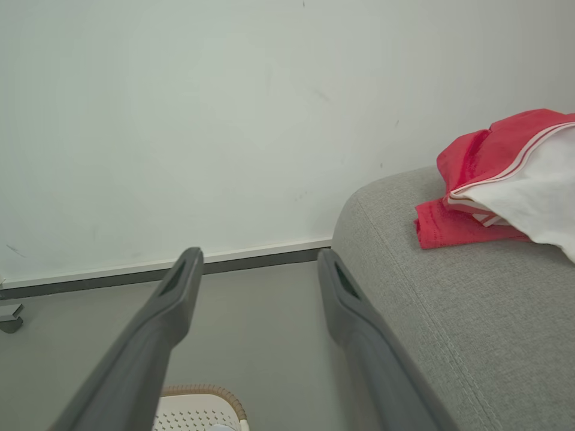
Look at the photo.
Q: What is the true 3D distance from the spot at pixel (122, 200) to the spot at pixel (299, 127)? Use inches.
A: ~18.5 in
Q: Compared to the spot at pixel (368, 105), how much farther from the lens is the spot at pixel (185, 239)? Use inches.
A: ~5.3 in
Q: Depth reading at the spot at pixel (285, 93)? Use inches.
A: ~24.6 in
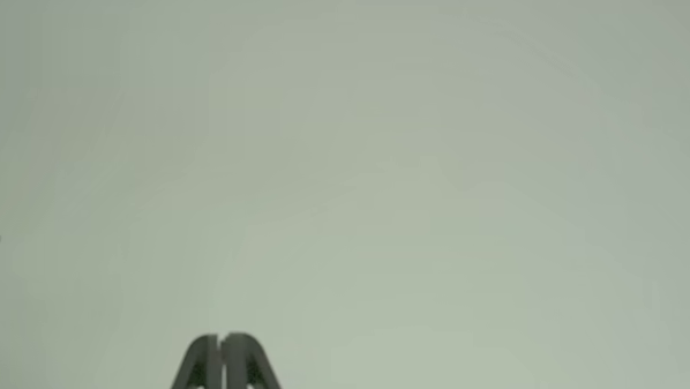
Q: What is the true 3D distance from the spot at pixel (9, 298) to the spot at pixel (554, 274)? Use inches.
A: ~29.1 in
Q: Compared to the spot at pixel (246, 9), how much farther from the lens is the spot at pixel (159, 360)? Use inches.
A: ~4.0 in
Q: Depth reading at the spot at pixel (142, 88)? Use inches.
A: ~25.6 in
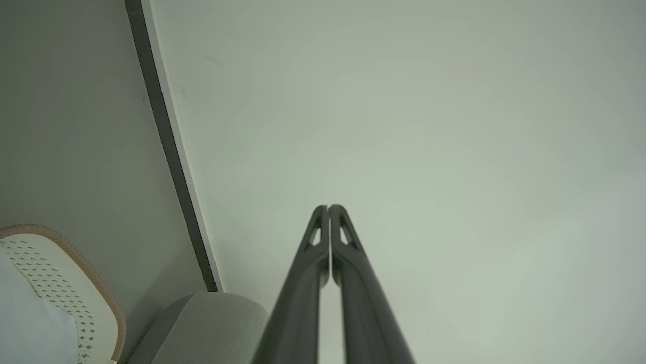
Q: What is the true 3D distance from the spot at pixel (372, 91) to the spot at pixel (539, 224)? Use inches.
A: ~28.5 in
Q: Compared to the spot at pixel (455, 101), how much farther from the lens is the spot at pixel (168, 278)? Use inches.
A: ~4.5 in
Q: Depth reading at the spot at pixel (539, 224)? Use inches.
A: ~31.7 in
